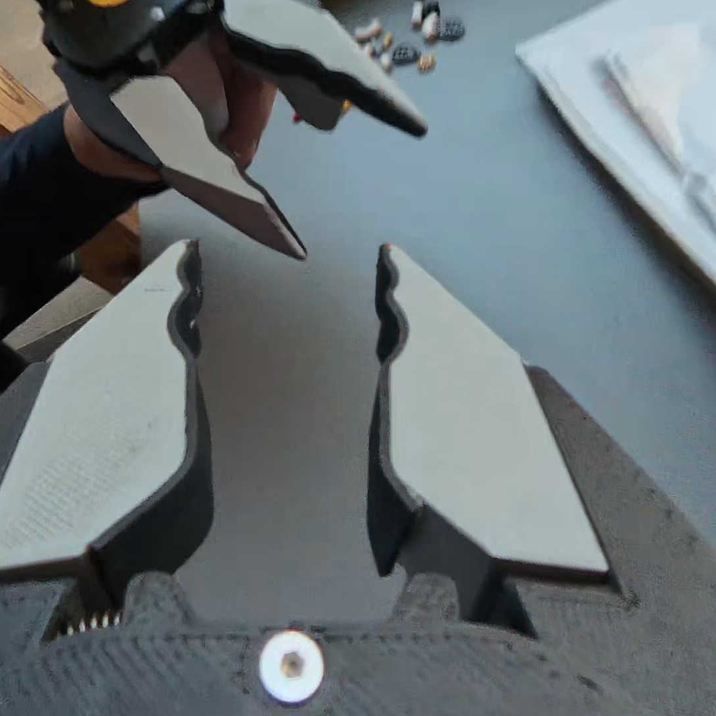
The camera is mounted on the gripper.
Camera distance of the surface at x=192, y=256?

12.1 cm.

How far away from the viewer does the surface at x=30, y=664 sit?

5.0 cm.

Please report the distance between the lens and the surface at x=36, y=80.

211.3 cm.

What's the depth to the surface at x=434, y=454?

8.0 cm.

